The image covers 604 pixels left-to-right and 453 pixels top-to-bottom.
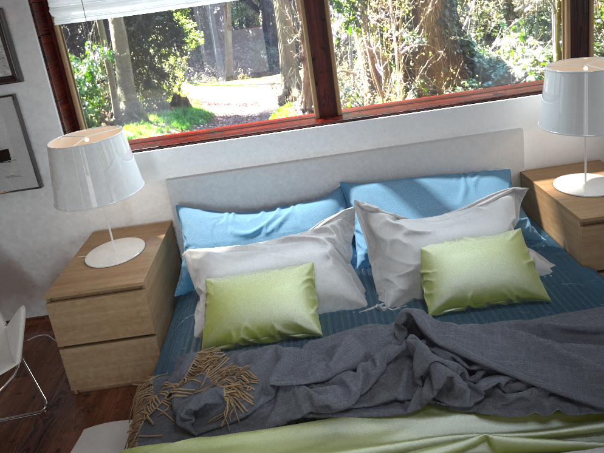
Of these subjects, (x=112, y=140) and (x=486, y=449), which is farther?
(x=112, y=140)

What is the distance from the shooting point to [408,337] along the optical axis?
1.79 meters

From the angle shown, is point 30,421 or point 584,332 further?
point 30,421

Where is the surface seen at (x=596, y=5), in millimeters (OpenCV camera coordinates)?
(1534, -1138, 2604)

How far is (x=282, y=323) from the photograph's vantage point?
213 cm

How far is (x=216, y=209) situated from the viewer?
2.83 metres

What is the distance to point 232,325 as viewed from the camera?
7.03 feet

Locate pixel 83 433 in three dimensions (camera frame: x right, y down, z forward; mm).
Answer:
(-876, 813, 2309)

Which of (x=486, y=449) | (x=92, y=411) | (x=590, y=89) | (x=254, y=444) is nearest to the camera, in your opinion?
(x=486, y=449)

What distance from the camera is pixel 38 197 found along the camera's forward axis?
281 cm

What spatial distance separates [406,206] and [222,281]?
0.95m

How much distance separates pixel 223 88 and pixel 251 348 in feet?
4.36

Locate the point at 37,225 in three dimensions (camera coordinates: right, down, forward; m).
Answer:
(-1.41, -0.01, 2.87)

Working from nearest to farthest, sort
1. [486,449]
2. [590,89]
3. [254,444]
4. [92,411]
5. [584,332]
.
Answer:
[486,449] → [254,444] → [584,332] → [590,89] → [92,411]

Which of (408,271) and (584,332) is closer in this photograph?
(584,332)

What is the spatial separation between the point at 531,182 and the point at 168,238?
1863mm

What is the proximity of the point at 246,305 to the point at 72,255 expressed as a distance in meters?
1.31

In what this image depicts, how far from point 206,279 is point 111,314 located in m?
0.43

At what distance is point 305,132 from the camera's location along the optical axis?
2701mm

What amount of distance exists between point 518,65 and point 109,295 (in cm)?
231

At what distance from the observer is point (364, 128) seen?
270cm

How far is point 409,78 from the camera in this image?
8.98 feet

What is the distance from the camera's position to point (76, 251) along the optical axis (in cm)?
295
